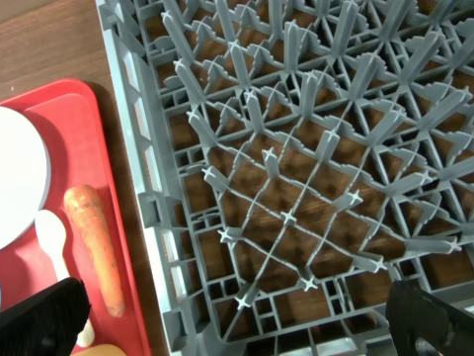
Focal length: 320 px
The gap from the gripper tips to the red tray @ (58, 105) is around 0.40 m.
The Euclidean distance from the gripper fingertips to the carrot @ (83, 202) is 0.29 m.
